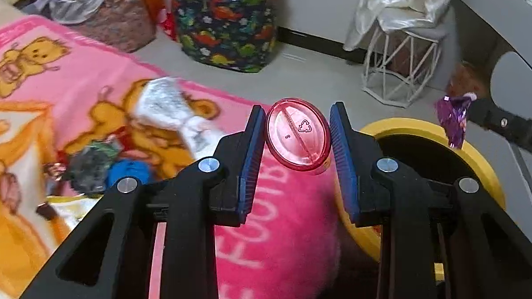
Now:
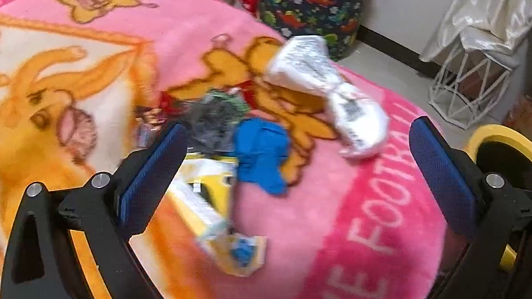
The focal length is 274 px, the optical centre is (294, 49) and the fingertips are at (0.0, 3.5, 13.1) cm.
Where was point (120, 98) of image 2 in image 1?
[32, 160]
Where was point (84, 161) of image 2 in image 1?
[16, 212]
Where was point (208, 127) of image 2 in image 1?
[86, 173]
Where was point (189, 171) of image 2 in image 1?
[77, 209]
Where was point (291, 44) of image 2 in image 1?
[147, 89]
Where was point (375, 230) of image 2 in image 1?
[237, 246]
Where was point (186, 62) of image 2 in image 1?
[77, 119]
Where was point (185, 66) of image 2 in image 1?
[76, 122]
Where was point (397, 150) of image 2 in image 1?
[265, 167]
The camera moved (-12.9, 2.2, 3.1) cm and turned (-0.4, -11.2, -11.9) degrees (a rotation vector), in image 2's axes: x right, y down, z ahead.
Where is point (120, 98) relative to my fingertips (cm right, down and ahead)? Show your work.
In image 1: (32, 160)
Lens distortion: too large to triangulate
Depth by eye: about 22.4 cm
Right of the camera: about -17.0 cm
Down from the camera: about 4.8 cm
Offset = (right, down, depth) - fingertips = (-17.0, 4.8, 22.4) - (0.0, 3.5, 13.1) = (-17.0, 1.3, 9.3) cm
Between the fingers? no
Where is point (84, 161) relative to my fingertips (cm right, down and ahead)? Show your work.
In image 1: (16, 212)
Lens distortion: too large to triangulate
Depth by eye: about 16.0 cm
Right of the camera: about -17.1 cm
Down from the camera: about 9.2 cm
Offset = (right, down, depth) - fingertips = (-17.1, 9.2, 16.0) - (0.0, 3.5, 13.1) = (-17.1, 5.7, 2.9) cm
Between the fingers? no
